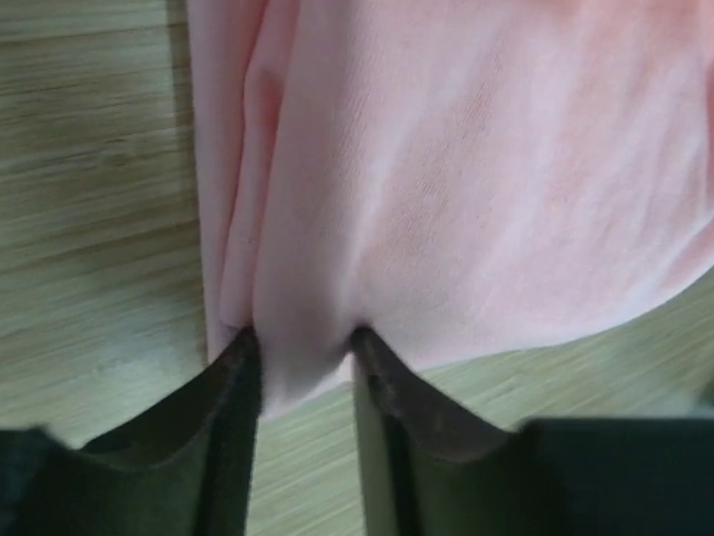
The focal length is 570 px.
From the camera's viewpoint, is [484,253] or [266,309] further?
[484,253]

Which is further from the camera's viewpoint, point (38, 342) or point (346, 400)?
point (346, 400)

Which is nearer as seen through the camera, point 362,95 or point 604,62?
point 362,95

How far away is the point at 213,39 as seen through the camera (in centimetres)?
10.1

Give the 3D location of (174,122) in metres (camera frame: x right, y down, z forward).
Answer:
(-0.036, -0.029, 0.109)

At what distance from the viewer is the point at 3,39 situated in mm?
86

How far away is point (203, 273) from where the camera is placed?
134 mm

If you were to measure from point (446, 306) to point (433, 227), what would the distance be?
0.025 metres

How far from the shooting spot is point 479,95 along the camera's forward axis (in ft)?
0.429

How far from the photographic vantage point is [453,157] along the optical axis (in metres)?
0.135

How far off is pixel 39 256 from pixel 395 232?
0.078 meters

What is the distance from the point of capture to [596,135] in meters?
0.162

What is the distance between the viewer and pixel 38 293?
11.4 centimetres

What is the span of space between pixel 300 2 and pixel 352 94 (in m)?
0.019

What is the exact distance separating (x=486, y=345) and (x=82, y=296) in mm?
113

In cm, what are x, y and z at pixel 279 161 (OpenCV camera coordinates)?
(-1.6, -2.2, 11.4)

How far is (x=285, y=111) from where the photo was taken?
11.0 centimetres

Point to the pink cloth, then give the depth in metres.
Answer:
[480,174], 0.141 metres
